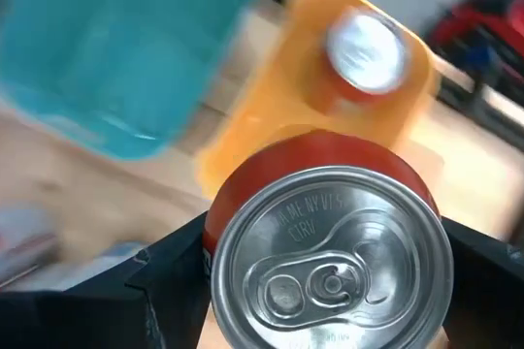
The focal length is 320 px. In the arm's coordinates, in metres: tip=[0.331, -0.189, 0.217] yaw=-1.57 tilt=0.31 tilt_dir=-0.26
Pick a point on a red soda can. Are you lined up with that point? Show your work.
Red soda can: pixel (323, 257)
Going straight down, the gripper lands at: (323, 226)
Error right in the picture ≈ -0.006 m
Error up in the picture ≈ 0.002 m
Picture right, in the arm's axes = (cos(yaw), sin(yaw)) = (cos(-1.57), sin(-1.57)) = (0.001, -1.000)
Picture up, in the arm's axes = (-sin(yaw), cos(yaw)) = (1.000, 0.001)
Move = error right · picture right + error up · picture up = -0.006 · (0.001, -1.000) + 0.002 · (1.000, 0.001) = (0.002, 0.006) m
New position = tip + move = (0.331, -0.189) + (0.002, 0.006) = (0.333, -0.183) m
Length of the move = √(0.002² + 0.006²) = 0.006 m
Lined up (within 0.02 m)? 0.006 < 0.02, so yes
